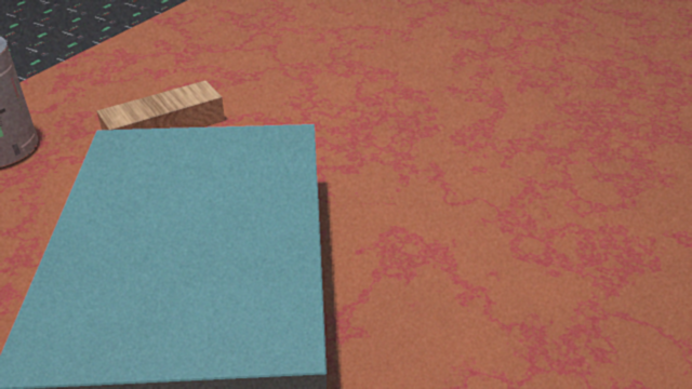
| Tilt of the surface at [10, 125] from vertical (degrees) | 0 |
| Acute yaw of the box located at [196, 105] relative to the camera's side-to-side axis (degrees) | 33 |
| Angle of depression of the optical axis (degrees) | 38 |
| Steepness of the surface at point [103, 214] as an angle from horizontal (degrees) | 0 |
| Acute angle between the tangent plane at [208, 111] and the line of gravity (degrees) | 0 |
